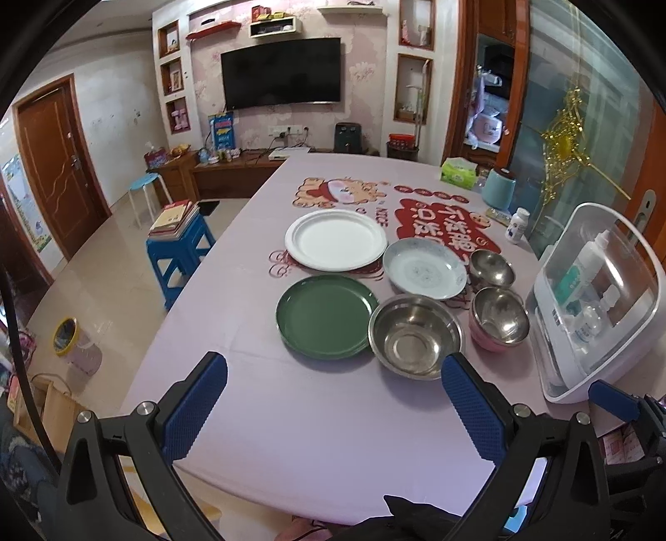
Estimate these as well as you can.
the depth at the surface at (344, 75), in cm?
162.3 centimetres
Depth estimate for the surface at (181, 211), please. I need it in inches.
42.3 inches
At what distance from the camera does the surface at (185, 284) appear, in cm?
147.8 centimetres
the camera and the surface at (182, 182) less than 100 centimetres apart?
No
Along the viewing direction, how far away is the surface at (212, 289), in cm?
48.8 centimetres
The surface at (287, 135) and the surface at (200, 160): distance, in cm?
91.9 centimetres
